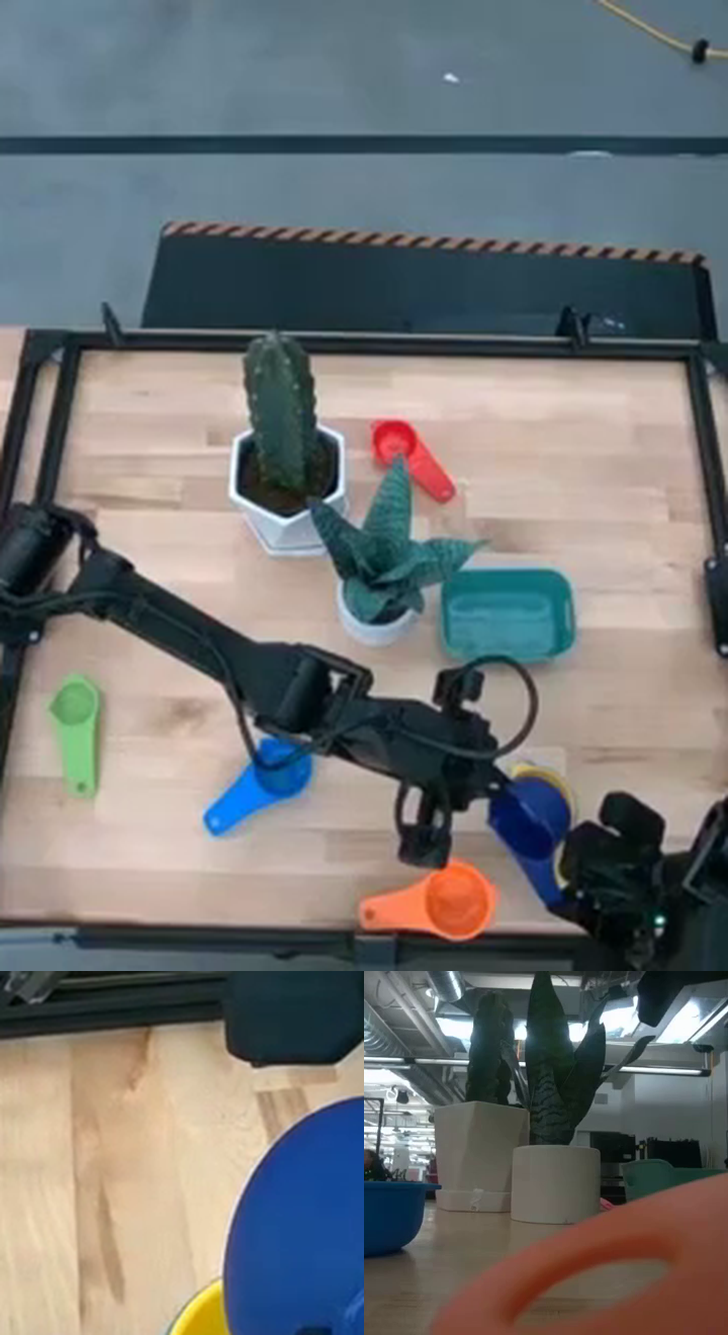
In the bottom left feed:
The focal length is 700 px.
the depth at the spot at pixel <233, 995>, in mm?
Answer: ~193 mm
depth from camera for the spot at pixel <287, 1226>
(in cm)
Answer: ~11.5 cm
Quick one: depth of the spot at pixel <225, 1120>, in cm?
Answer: ~35.8 cm
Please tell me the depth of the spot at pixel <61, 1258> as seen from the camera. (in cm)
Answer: ~30.3 cm
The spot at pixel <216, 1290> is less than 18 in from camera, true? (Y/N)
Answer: Y
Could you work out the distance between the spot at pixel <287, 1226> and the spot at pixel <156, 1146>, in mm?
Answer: ~235 mm
